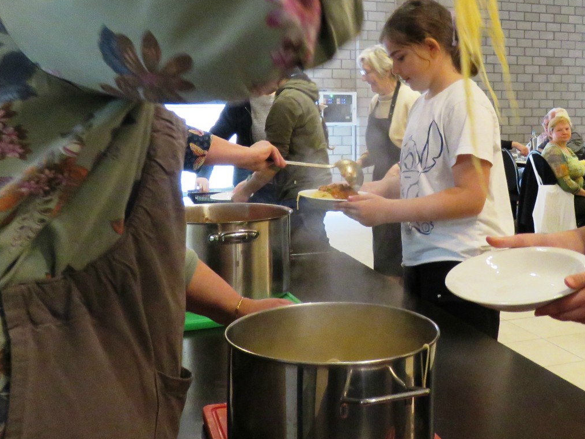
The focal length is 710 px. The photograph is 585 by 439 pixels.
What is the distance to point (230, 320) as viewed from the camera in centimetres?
117

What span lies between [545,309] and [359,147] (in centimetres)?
755

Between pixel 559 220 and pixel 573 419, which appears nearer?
pixel 573 419

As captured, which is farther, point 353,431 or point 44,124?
point 353,431

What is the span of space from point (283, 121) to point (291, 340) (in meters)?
2.32

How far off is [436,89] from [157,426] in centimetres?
148

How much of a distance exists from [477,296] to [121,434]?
626 millimetres

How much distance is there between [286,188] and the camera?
3296 millimetres

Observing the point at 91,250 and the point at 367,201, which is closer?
the point at 91,250

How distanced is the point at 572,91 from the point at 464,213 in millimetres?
8518

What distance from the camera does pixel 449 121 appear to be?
1824 mm

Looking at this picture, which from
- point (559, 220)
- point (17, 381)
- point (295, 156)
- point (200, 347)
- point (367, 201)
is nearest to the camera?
point (17, 381)

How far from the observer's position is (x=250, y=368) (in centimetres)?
78

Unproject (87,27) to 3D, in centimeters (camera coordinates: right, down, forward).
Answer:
(-14, -13, 49)

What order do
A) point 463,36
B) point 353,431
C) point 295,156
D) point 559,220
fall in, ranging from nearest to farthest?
point 353,431, point 463,36, point 295,156, point 559,220

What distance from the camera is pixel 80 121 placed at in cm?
59

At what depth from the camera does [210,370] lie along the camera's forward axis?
4.22 feet

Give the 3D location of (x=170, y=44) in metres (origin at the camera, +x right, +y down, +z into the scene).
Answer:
(-0.08, -0.12, 0.47)

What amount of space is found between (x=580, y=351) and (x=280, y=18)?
3723mm

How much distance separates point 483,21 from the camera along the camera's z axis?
3.20 feet

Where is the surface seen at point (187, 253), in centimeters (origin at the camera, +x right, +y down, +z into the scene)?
(-16, 5, 118)

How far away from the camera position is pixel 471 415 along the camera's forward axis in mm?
1031

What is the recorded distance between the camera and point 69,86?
576 millimetres
